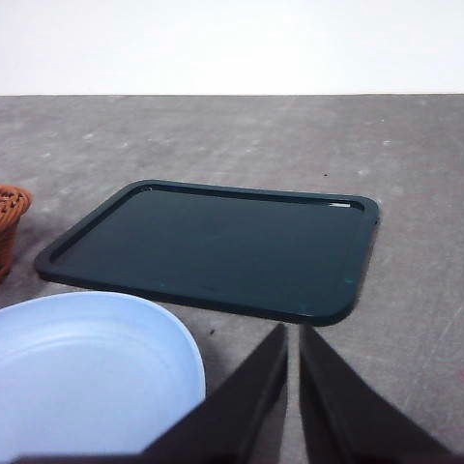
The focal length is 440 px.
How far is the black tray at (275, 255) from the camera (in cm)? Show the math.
Actual span: about 26.7 cm
Edges: (58, 238), (365, 262)
Span in pixels = sqrt((365 - 58)^2 + (262 - 238)^2) = 308 px
Distance from the camera = focal length * actual span / span in pixels = 440 * 26.7 / 308 = 38.1 cm
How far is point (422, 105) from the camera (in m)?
0.633
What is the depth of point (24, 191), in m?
0.352
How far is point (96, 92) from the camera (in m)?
0.837
